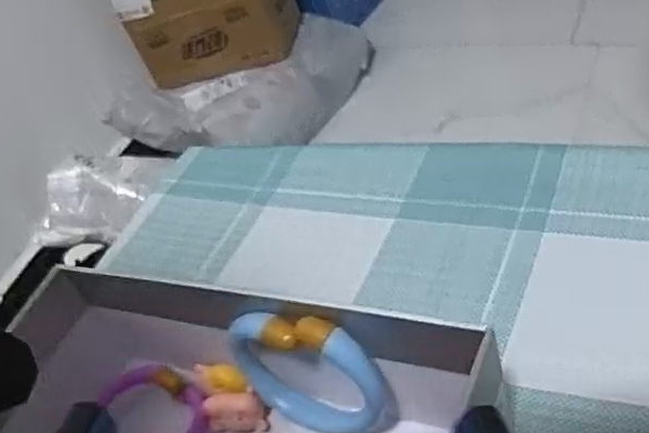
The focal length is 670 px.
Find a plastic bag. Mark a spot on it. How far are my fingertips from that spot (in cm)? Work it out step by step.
Where the fingertips would meet: at (293, 426), depth ≈ 12.9 cm
Plastic bag: at (279, 103), depth ≈ 106.8 cm
Ahead = object depth - fingertip depth = 106.8 - 12.9 = 93.9 cm
Right of the fingertips ≈ -1.4 cm
Down from the fingertips ≈ -26.1 cm
Straight-line distance = √(ahead² + right² + down²) = √(93.9² + (-1.4)² + (-26.1)²) = 97.5 cm
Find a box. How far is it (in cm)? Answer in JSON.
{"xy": [207, 5], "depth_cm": 105.3}
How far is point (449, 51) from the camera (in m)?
1.18
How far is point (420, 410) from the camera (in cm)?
21.5
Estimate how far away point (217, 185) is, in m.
0.38
